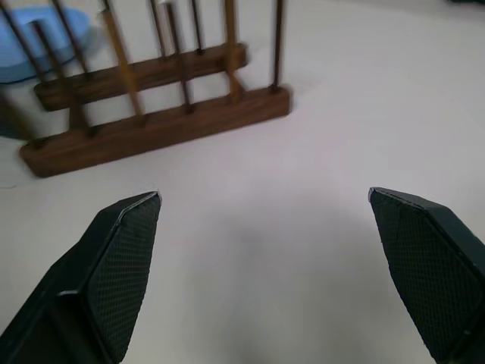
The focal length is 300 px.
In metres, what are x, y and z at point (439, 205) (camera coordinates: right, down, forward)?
(0.051, 0.006, 0.076)

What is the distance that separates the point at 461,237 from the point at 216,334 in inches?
4.50

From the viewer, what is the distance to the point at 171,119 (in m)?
0.23

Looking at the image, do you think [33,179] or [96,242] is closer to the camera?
[96,242]

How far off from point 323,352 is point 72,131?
0.22 m

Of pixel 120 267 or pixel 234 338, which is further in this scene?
pixel 234 338

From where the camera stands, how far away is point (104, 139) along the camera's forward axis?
0.22 meters

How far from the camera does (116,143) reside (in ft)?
0.75

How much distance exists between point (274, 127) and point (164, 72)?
0.455 feet

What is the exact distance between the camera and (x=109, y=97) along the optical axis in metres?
0.31

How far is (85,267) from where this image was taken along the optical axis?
2.35 inches

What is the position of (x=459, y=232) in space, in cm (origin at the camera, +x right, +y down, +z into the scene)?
(5.0, 1.1, 6.7)

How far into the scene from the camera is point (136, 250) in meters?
0.08

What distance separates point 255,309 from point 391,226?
88mm

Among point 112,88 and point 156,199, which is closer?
point 156,199

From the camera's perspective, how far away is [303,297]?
0.481ft

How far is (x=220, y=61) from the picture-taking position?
1.038 feet
